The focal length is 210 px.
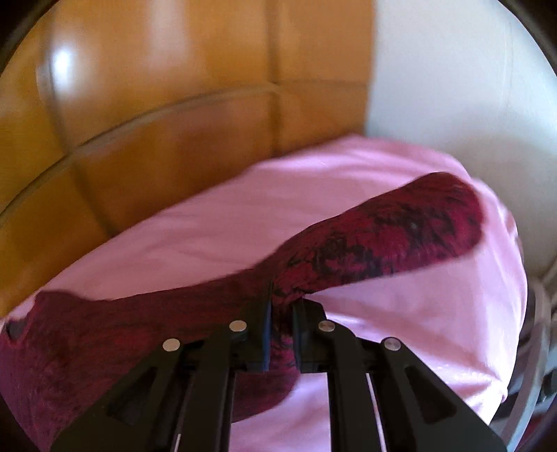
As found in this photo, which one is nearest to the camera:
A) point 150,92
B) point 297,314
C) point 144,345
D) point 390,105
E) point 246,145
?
point 297,314

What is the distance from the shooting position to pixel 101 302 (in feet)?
0.64

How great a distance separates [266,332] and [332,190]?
0.927 ft

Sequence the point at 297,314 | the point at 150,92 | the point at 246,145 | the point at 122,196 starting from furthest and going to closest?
the point at 246,145 > the point at 122,196 > the point at 150,92 > the point at 297,314

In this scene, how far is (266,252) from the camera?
0.25 meters

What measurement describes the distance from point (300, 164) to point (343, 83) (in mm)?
325

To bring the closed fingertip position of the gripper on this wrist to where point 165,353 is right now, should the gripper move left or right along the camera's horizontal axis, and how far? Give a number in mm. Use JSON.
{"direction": "left", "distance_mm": 42}

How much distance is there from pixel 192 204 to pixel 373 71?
2.145 feet

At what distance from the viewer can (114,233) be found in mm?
339

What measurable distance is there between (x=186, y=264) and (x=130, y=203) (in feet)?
0.70

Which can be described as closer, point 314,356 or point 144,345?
point 314,356

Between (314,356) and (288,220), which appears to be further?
(288,220)

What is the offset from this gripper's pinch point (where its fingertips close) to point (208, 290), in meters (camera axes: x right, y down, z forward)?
(-0.073, 0.022, 0.083)

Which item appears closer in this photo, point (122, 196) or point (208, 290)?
point (208, 290)

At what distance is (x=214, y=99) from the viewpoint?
32.0cm

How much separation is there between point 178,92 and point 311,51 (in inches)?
12.27

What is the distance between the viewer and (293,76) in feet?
1.23

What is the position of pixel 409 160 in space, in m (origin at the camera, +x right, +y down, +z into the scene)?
(0.275, -0.152, 0.361)

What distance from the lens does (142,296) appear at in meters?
0.20

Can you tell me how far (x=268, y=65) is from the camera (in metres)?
0.33

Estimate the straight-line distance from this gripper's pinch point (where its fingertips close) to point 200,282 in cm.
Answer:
12.4

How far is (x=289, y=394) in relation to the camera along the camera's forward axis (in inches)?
5.67

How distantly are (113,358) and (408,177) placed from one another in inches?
19.73

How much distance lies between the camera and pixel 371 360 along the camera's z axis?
6.5cm

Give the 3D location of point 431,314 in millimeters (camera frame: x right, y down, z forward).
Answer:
(169, 88, 177)

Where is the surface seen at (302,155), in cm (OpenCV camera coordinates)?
(5.3, -16.0, 41.5)

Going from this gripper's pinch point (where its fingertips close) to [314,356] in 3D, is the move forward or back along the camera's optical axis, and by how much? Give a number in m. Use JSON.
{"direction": "back", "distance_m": 0.060}
